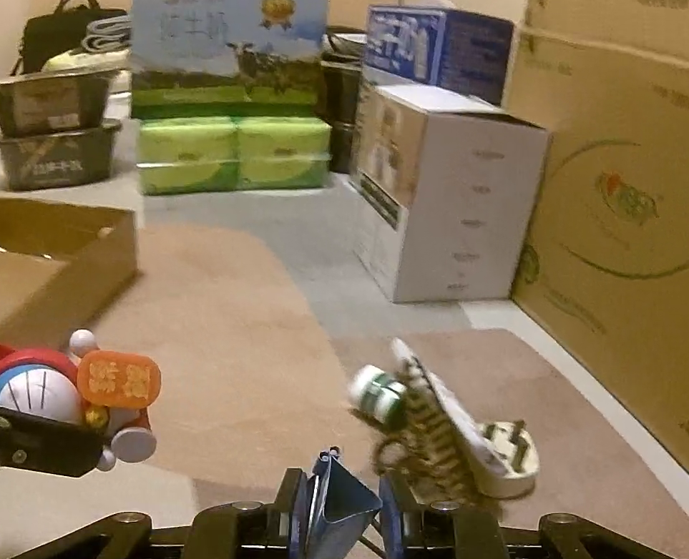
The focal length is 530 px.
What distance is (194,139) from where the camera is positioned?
67.5cm

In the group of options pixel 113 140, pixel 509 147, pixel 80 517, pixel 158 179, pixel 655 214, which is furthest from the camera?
pixel 113 140

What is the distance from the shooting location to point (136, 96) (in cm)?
68.0

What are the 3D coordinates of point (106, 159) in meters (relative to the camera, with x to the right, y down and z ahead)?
(-0.356, -0.190, 0.741)

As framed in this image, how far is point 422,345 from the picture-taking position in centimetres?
44.1

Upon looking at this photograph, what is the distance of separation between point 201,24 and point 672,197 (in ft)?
2.004

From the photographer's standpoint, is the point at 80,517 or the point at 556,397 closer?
the point at 80,517

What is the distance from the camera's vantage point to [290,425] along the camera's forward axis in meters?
0.339

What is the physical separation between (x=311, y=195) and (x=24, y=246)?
1.274ft

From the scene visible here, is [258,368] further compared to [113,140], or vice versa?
[113,140]

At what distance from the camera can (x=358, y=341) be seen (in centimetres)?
43.6

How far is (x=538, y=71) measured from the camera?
0.473m

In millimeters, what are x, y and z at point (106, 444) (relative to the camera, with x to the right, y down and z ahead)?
(-90, 60, 179)

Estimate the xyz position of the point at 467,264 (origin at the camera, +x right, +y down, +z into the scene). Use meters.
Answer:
(0.117, -0.015, 0.502)

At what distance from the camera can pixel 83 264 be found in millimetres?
391

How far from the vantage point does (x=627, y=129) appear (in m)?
0.376

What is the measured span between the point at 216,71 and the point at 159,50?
0.286 feet

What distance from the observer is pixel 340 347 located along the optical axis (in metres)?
0.425

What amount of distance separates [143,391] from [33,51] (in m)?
1.711

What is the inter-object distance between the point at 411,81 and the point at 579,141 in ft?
0.780

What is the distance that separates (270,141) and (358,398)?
46.9 centimetres

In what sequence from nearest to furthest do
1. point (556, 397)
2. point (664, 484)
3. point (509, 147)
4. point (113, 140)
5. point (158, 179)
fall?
point (664, 484), point (556, 397), point (509, 147), point (158, 179), point (113, 140)
